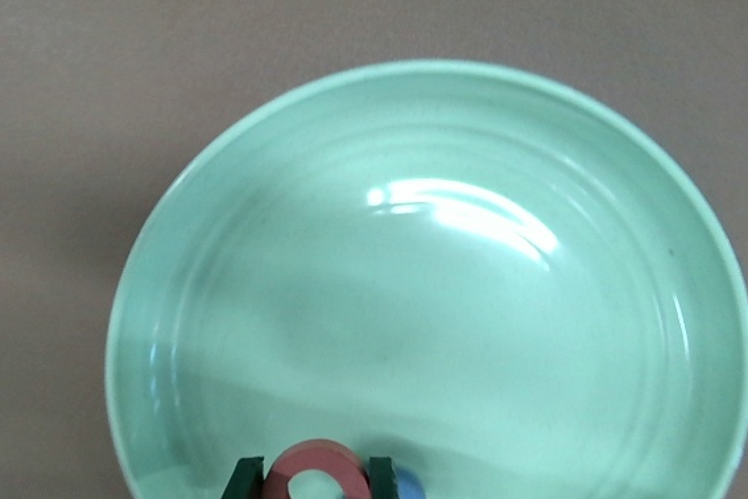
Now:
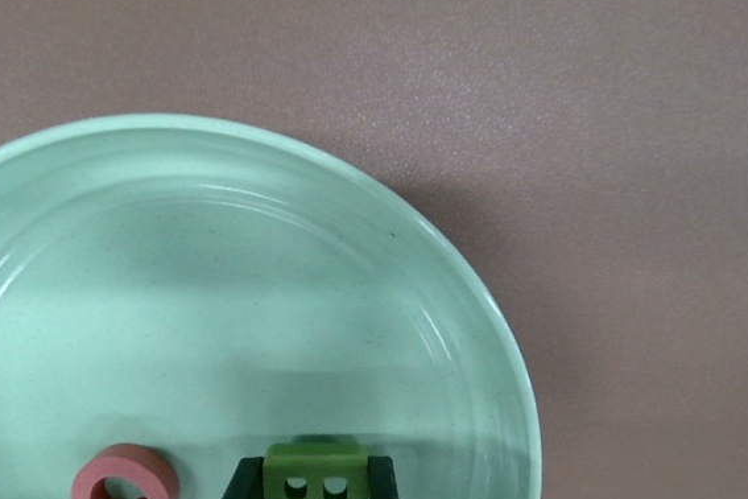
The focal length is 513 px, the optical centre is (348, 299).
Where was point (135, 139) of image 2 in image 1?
[516, 98]
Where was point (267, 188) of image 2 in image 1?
[581, 178]
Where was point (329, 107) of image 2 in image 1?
[647, 132]
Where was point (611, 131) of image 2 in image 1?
out of view
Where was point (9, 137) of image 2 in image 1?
[369, 54]
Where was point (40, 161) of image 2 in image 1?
[428, 86]
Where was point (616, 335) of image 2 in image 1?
out of view
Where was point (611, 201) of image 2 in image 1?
out of view
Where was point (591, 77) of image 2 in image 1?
out of view
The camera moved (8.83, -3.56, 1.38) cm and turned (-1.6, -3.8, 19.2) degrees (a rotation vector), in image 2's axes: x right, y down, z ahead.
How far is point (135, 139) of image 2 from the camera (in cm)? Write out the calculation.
Same point in image 1: (516, 98)
Lens distortion: small
With the camera's turn undone = (516, 98) rotated by (1.6, 3.8, -19.2) degrees = (475, 26)
Disparity in x = 475 - 135 = 340 px
Pixels from centre = 475 - 348 = 127 px
Depth = (focal length × move right - pixels from centre × move ahead) / disparity = (513 × 8.83 - 127 × 1.38) / 340 = (4529.79 - 175.26) / 340 = 4354.53 / 340 = 12.8 cm
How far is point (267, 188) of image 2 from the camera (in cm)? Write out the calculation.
Same point in image 1: (581, 178)
Lens distortion: small
With the camera's turn undone = (581, 178) rotated by (1.6, 3.8, -19.2) degrees = (567, 80)
Disparity in x = 567 - 267 = 300 px
Pixels from centre = 567 - 348 = 219 px
Depth = (focal length × move right - pixels from centre × move ahead) / disparity = (513 × 8.83 - 219 × 1.38) / 300 = (4529.79 - 302.22) / 300 = 4227.57 / 300 = 14.1 cm
